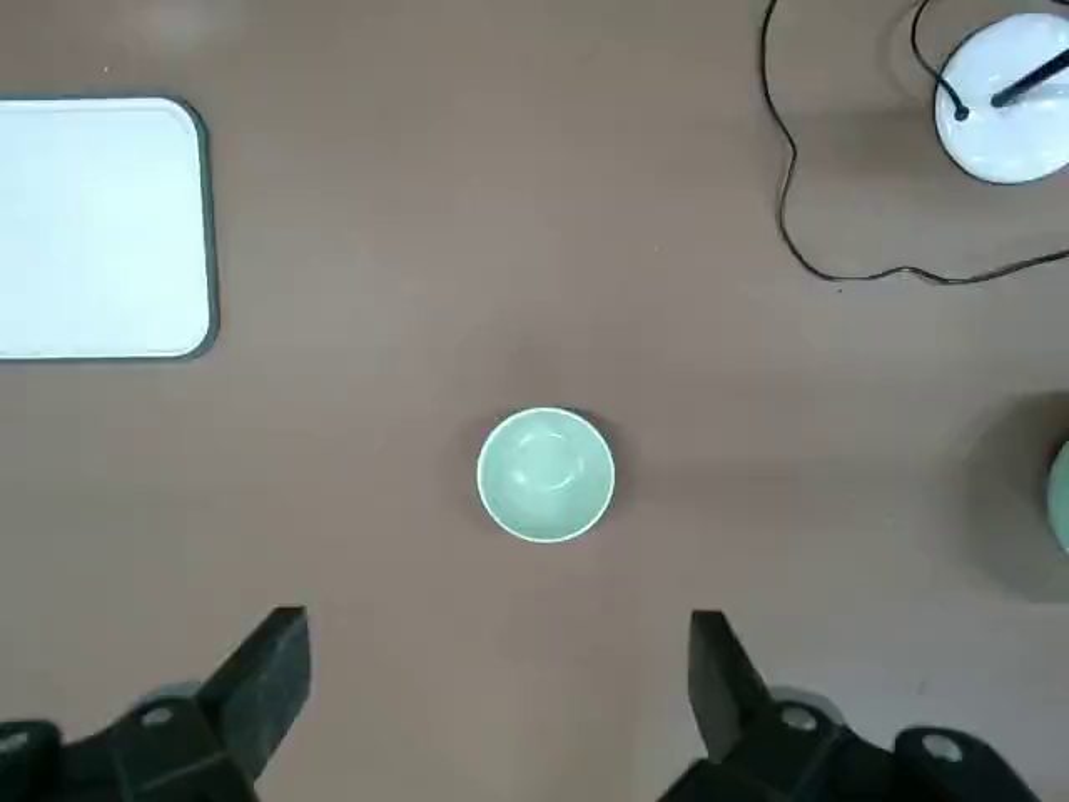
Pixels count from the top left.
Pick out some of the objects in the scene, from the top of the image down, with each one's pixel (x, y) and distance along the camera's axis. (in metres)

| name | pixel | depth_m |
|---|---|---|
| white round lamp base | [1028, 139] | 0.560 |
| white rectangular tray | [107, 251] | 0.615 |
| mint green bowl | [545, 475] | 0.612 |

